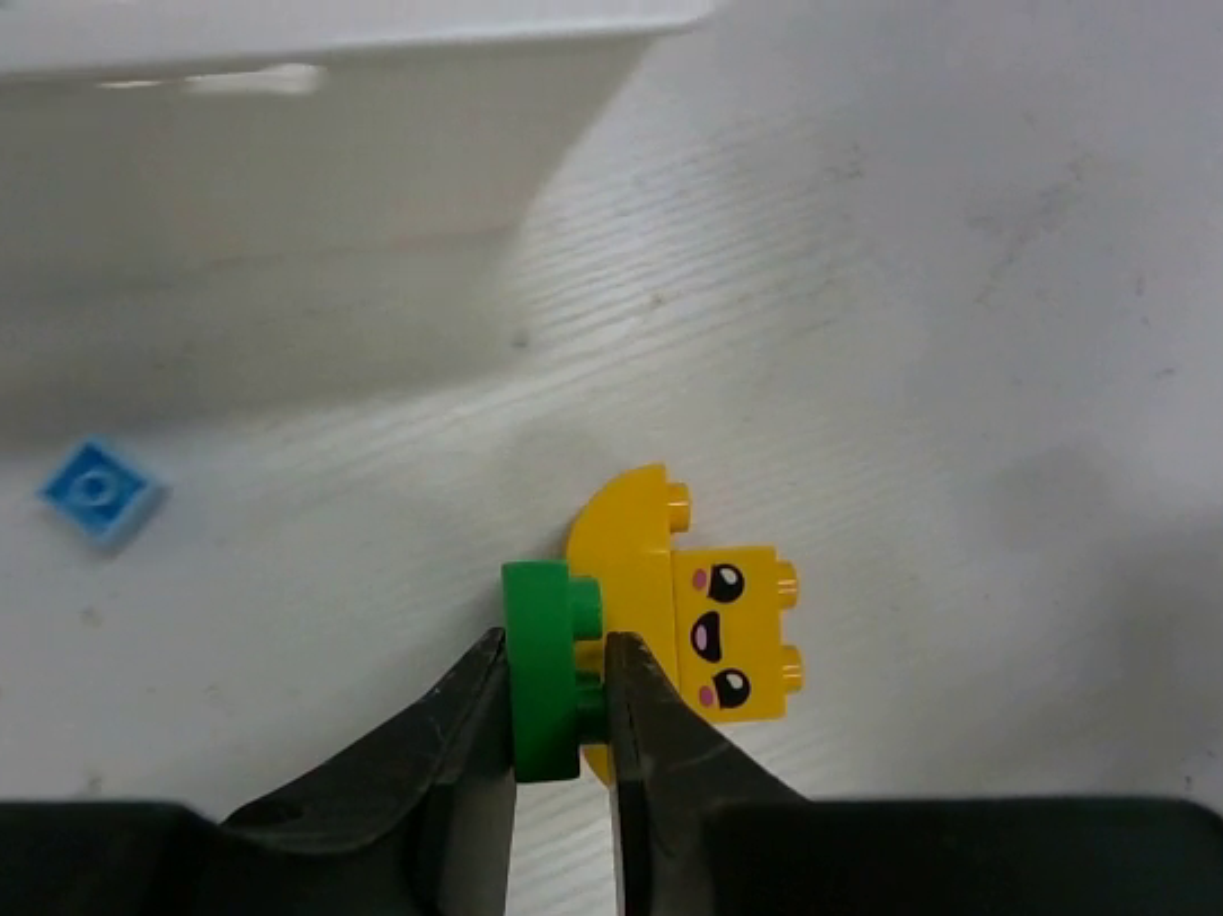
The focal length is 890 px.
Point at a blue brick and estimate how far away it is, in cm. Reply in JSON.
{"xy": [102, 495], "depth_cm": 16.7}
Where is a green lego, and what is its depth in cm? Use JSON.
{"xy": [553, 608], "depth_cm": 12.8}
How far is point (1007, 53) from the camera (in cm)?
22.4
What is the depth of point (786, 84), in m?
0.209
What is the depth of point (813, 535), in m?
0.211
